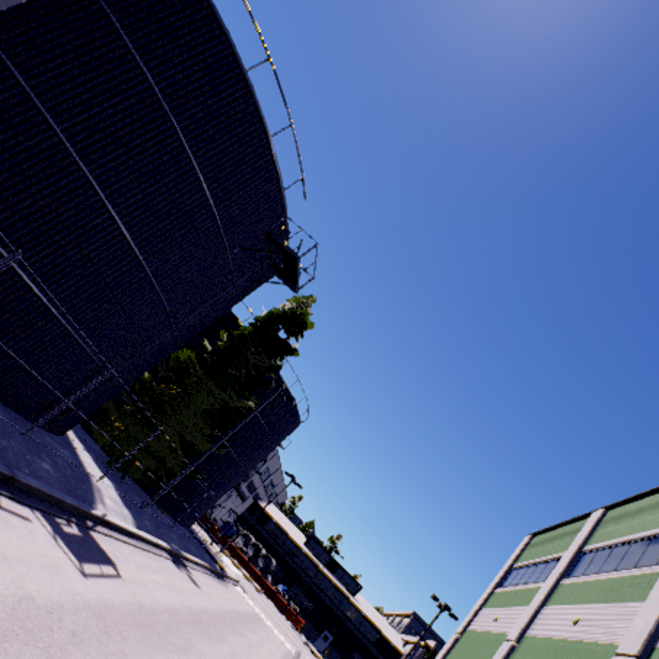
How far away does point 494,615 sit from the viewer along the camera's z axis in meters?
22.3

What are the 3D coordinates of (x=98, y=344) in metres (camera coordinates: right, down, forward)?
(-7.98, 0.64, 16.11)

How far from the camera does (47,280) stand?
13896 mm

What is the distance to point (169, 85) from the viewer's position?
588 inches

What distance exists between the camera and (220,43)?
15685 mm

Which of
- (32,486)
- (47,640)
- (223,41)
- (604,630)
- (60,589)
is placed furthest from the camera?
(223,41)

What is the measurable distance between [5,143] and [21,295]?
3915 mm

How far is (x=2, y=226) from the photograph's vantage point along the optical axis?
12.8 metres

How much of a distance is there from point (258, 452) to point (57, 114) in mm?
27628

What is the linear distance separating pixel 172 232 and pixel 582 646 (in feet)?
61.8

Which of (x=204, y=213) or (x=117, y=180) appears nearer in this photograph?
(x=117, y=180)

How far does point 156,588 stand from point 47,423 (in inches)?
302

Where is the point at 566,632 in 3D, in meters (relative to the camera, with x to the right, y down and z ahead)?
(8.26, 10.60, 15.13)

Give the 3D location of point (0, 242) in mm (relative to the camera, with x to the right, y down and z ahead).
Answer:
(-8850, -2227, 12897)

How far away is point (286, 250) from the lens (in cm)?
1908

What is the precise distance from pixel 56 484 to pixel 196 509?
22.4 meters

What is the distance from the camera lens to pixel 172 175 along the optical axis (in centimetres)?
1550

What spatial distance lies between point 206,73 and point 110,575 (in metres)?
14.6

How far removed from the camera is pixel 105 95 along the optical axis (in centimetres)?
1394

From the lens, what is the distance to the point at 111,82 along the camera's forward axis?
14010mm

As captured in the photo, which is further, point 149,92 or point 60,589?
point 149,92

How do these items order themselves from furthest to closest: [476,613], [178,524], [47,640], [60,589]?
1. [178,524]
2. [476,613]
3. [60,589]
4. [47,640]

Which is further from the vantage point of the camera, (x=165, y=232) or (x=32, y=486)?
(x=165, y=232)
